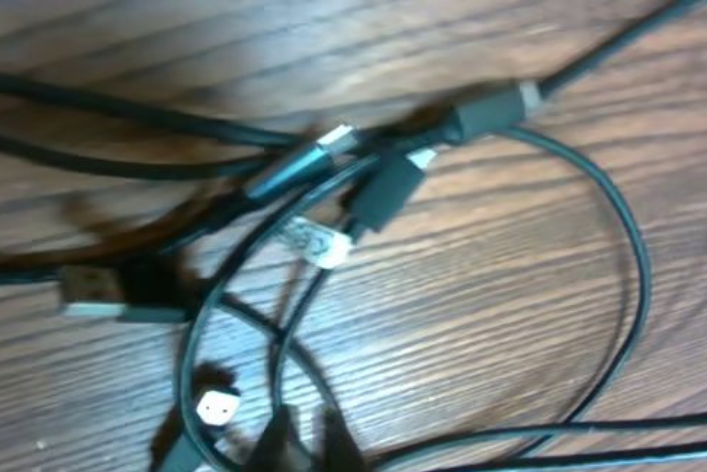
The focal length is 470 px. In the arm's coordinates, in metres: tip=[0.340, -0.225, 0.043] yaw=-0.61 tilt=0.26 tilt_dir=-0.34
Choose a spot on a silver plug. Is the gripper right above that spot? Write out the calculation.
Silver plug: at (95, 292)
Going straight down, the gripper lands at: (267, 312)
Error right in the picture: about -0.042 m
Error up in the picture: about 0.020 m
Picture right, in the arm's axes = (cos(yaw), sin(yaw)) = (cos(-0.61), sin(-0.61)) = (0.820, -0.573)
Picture up, in the arm's axes = (-sin(yaw), cos(yaw)) = (0.573, 0.820)
Move = error right * picture right + error up * picture up = -0.042 * (0.820, -0.573) + 0.020 * (0.573, 0.820) = (-0.023, 0.040) m
Goal = tip + move = (0.340, -0.225) + (-0.023, 0.040) = (0.317, -0.185) m
Length of the move = sqrt((-0.023)^2 + 0.040^2) = 0.046 m
Lined up (within 0.02 m)? 0.046 >= 0.02, so no
